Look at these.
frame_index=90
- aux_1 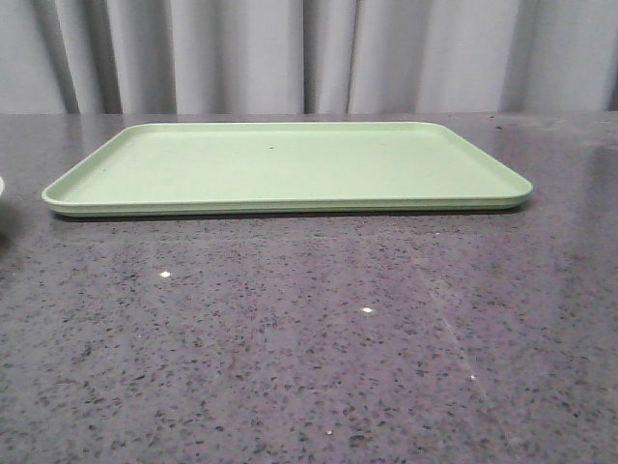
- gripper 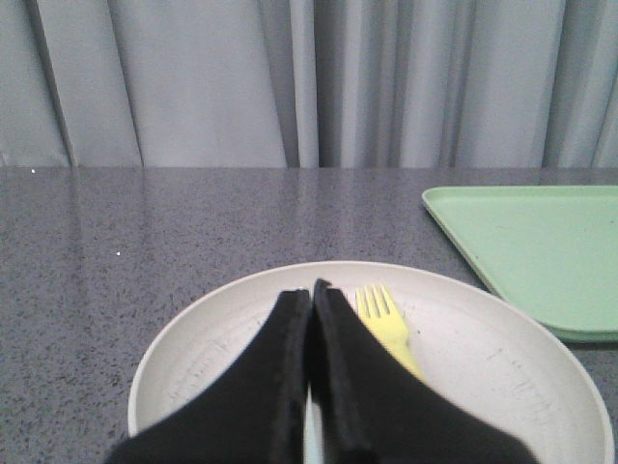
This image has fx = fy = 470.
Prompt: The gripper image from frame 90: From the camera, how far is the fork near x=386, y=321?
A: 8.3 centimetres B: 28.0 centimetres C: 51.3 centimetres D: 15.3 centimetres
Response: B: 28.0 centimetres

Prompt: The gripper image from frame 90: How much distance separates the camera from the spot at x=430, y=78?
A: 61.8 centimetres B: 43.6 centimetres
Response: A: 61.8 centimetres

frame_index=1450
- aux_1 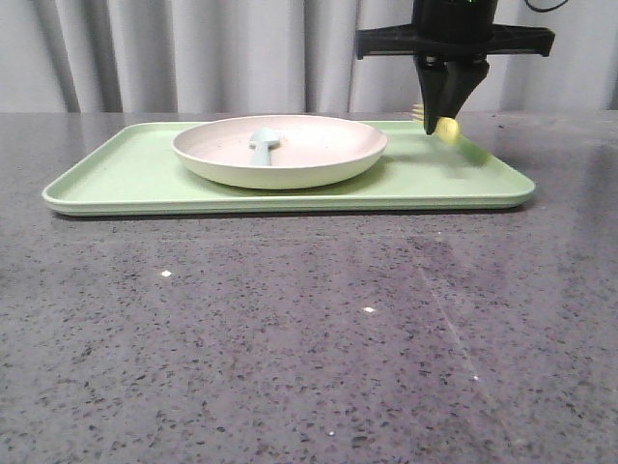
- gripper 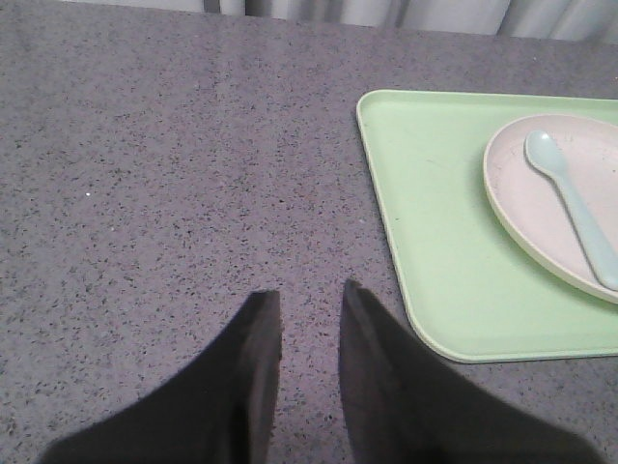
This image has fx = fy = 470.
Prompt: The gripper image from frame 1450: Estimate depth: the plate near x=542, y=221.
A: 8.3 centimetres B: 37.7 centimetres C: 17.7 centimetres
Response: B: 37.7 centimetres

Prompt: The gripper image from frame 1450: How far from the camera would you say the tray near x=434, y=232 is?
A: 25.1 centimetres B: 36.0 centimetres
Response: B: 36.0 centimetres

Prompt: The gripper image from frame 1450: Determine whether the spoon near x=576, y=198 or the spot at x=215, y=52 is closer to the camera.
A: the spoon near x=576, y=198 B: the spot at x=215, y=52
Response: A: the spoon near x=576, y=198

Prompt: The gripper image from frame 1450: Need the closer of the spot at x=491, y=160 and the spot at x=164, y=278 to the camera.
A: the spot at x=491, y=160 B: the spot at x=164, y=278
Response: B: the spot at x=164, y=278

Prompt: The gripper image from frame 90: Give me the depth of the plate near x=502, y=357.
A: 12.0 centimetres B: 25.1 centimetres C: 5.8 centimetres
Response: B: 25.1 centimetres

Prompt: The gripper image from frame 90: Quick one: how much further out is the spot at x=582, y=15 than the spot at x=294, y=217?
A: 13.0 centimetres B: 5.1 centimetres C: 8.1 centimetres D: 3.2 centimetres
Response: A: 13.0 centimetres

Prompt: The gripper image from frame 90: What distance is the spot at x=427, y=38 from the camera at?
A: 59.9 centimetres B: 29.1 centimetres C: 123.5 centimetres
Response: A: 59.9 centimetres

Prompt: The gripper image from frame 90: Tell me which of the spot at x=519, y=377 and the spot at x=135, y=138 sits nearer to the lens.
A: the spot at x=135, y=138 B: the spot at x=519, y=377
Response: B: the spot at x=519, y=377

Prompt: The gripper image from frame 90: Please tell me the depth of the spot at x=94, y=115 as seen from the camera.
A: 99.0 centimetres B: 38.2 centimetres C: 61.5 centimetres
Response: C: 61.5 centimetres

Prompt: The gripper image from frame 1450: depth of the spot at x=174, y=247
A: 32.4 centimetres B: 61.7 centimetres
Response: A: 32.4 centimetres

